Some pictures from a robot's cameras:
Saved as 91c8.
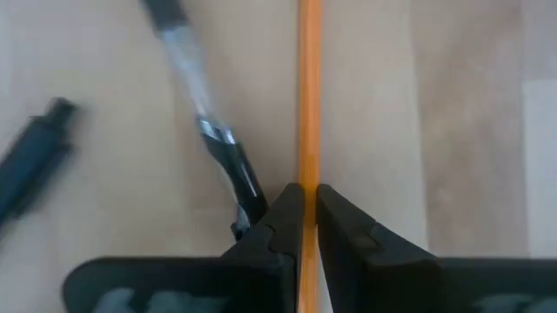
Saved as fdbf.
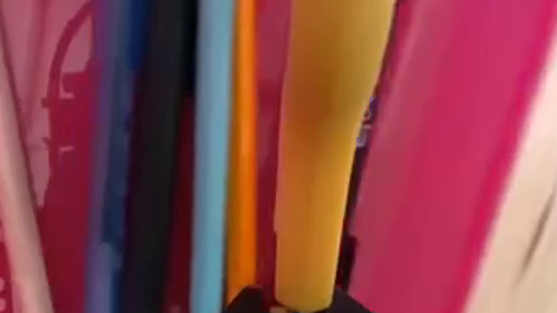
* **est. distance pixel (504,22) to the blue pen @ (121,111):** 11 centimeters
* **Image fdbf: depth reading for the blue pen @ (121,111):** 12 centimeters
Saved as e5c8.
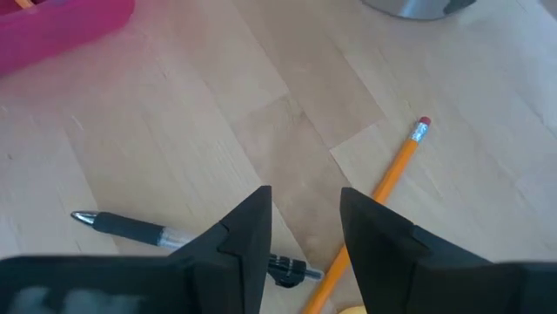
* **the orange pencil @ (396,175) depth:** 18 centimeters
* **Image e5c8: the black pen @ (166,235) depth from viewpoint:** 16 centimeters
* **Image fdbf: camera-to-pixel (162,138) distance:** 12 centimeters
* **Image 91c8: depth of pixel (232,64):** 10 centimeters
